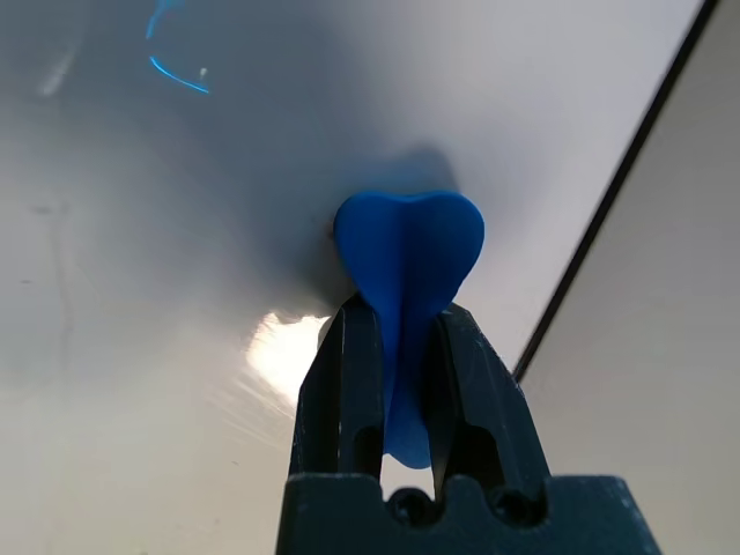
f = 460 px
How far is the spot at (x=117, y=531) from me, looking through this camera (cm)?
15.1 cm

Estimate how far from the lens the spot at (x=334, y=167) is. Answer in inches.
4.6 in

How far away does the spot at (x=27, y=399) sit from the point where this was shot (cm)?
12.5 cm

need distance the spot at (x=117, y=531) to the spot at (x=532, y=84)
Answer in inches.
7.4 in

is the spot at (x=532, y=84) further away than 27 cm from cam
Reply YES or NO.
NO

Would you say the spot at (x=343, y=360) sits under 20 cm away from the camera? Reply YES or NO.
YES

